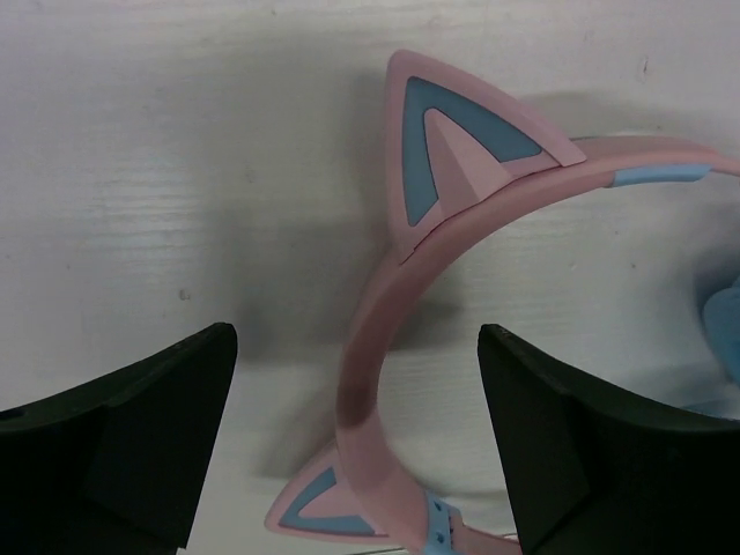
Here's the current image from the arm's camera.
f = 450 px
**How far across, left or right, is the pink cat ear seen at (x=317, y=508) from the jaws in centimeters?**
Left: 1.6 cm

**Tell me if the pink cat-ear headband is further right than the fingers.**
Yes

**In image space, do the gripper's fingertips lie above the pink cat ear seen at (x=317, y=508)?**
Yes

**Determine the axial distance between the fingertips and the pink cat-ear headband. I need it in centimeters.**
1.4 cm

